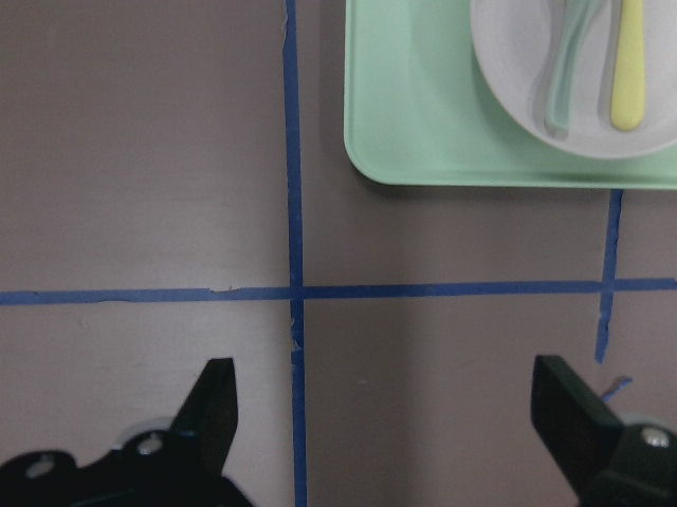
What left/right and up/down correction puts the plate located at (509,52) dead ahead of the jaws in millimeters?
right: 96 mm; up: 136 mm
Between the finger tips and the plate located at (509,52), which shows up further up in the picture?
the plate located at (509,52)
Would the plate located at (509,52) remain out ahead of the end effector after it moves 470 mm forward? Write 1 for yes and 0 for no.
0
